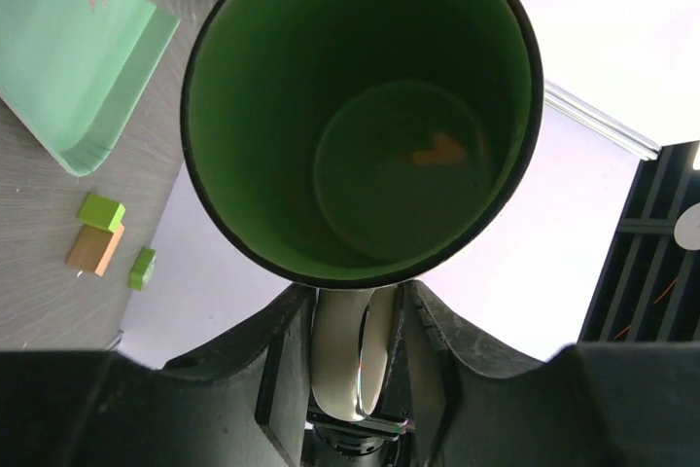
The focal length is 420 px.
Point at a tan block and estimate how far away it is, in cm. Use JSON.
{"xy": [95, 243], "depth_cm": 36.8}
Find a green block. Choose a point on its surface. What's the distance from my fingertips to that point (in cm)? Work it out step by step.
Where the fingertips would meet: pixel (359, 286), depth: about 14.9 cm
Green block: pixel (144, 263), depth: about 62.5 cm
Ahead = object depth - fingertip depth = 62.5 - 14.9 = 47.6 cm
Right of the fingertips: about -33.0 cm
Down from the fingertips: about 2.2 cm
Straight-line distance = sqrt(ahead^2 + right^2 + down^2) = sqrt(47.6^2 + (-33.0)^2 + 2.2^2) = 58.0 cm
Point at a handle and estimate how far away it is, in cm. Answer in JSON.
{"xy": [350, 326], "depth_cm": 12.6}
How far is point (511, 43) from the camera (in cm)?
10.4
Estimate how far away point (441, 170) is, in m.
0.146
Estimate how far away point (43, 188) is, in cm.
27.3
